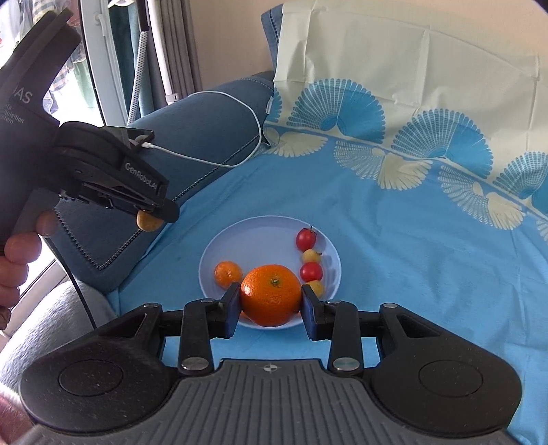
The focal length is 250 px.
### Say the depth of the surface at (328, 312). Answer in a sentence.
The surface at (328, 312) has a depth from the camera of 9.4 centimetres.

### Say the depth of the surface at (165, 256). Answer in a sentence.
The surface at (165, 256) has a depth from the camera of 39.5 centimetres.

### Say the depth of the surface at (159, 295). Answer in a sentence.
The surface at (159, 295) has a depth from the camera of 34.2 centimetres.

